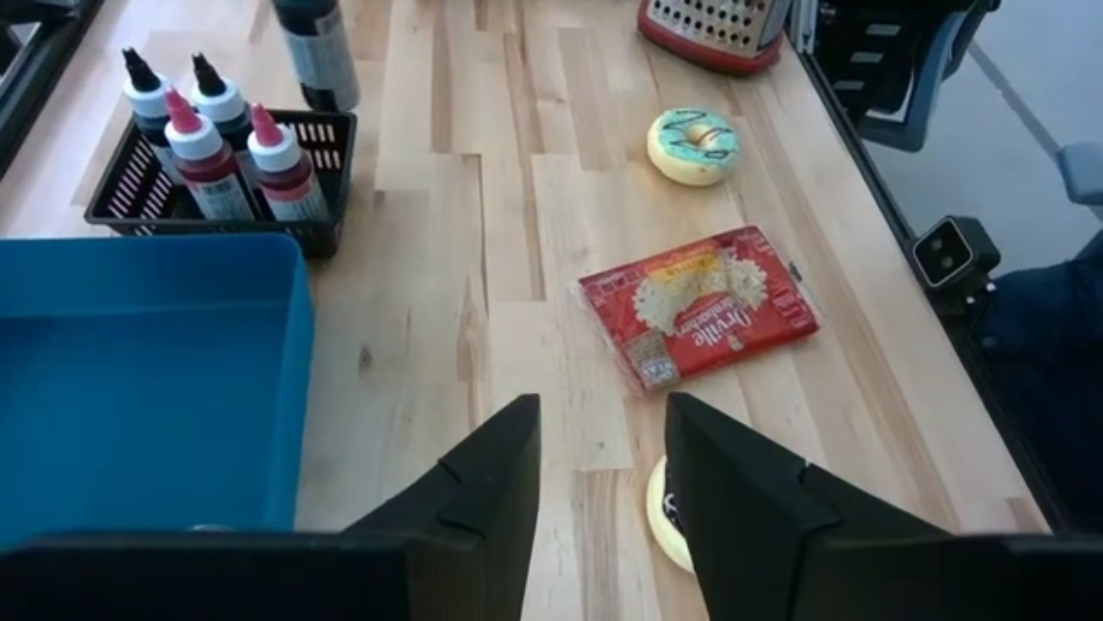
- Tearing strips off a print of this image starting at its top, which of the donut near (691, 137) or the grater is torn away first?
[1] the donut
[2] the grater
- [2]
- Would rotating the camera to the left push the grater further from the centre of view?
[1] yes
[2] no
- [1]
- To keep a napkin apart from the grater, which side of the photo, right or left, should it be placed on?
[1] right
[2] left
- [2]
